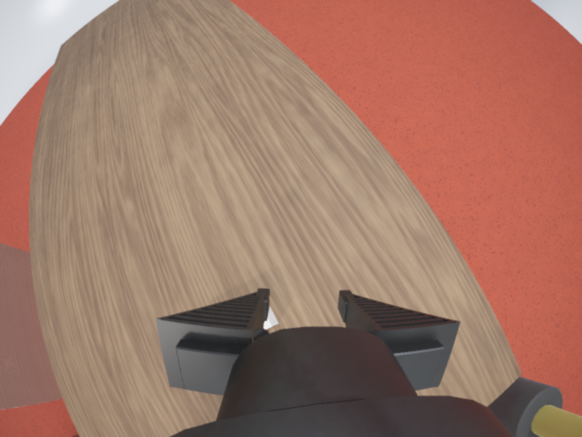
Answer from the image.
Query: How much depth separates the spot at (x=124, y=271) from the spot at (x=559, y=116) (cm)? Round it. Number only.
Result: 81
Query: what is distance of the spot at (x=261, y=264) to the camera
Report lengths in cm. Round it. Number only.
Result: 29
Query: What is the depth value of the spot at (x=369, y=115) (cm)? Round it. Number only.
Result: 128
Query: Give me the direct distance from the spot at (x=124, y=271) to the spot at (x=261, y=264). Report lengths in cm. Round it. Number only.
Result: 20
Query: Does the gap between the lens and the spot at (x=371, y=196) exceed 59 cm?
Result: no
